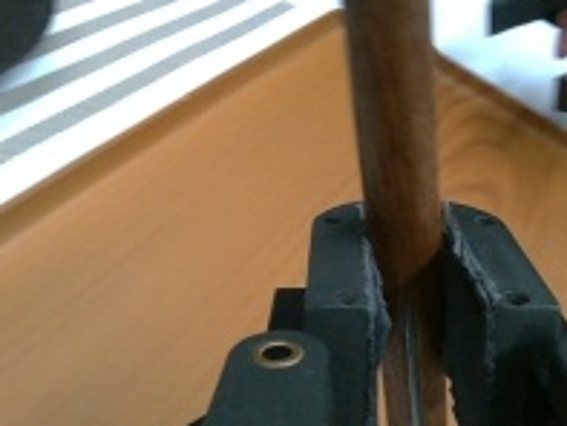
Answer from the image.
[request] how much further is pixel (47, 128) than the brown wooden handle at pixel (389, 87) from the cam
Give it in centimeters.
[reply] It's 20.3 cm farther away.
[request] i need the depth for pixel (156, 119)
Give it in centimeters.
[reply] Depth: 28.7 cm.
[request] When you look at this photo, can you tell me which of the two, pixel (151, 401) or pixel (335, 128), is positioned farther away from the camera that took it?
[reply] Pixel (335, 128), I'd say.
[request] What depth does the camera see pixel (407, 237) at in centimeters?
[reply] The camera is 8.9 cm from pixel (407, 237).
[request] Can you measure the brown wooden handle at pixel (389, 87) to pixel (205, 234) in centimeters?
[reply] It's about 18.8 cm.
[request] What distance separates pixel (205, 234) from the camera in centimeters?
[reply] The camera is 26.0 cm from pixel (205, 234).
[request] please estimate depth for pixel (153, 168)
Give it in centimeters.
[reply] Looks like 27.7 cm.
[request] Between pixel (47, 128) and pixel (335, 128), how far is it in centimeters?
[reply] ~14.2 cm
